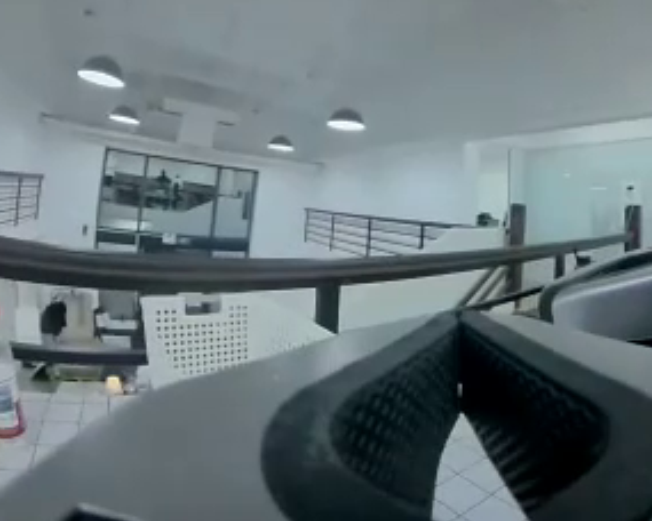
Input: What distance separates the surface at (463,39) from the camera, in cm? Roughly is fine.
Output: Approx. 360 cm.
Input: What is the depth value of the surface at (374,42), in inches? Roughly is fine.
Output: Approx. 164 in.
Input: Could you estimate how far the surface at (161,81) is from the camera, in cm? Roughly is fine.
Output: Approx. 598 cm.
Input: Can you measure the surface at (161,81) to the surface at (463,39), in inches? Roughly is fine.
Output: Approx. 216 in.
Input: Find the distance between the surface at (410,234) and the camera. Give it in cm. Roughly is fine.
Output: Approx. 553 cm.
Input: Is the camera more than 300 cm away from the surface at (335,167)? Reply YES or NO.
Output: YES.
